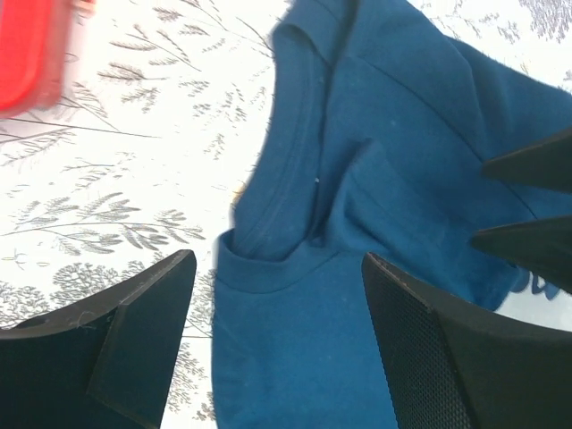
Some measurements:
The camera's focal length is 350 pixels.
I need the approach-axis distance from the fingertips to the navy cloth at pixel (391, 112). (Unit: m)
About 0.124 m
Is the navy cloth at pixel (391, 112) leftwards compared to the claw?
No
